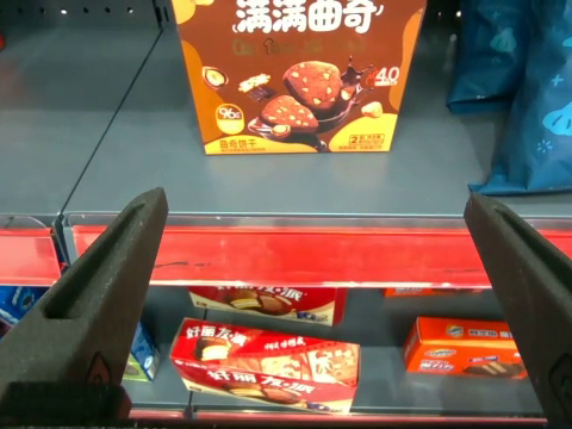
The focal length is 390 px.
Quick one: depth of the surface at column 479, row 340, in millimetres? Roughly 510mm from the viewpoint.
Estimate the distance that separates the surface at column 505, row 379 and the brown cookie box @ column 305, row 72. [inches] The distance is about 22.2in.
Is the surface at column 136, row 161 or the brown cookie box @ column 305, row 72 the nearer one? The brown cookie box @ column 305, row 72 is nearer.
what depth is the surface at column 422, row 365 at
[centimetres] That's 55.5cm.
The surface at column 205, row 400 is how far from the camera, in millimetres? Depth: 555mm.
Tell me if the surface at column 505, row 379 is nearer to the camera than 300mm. nope
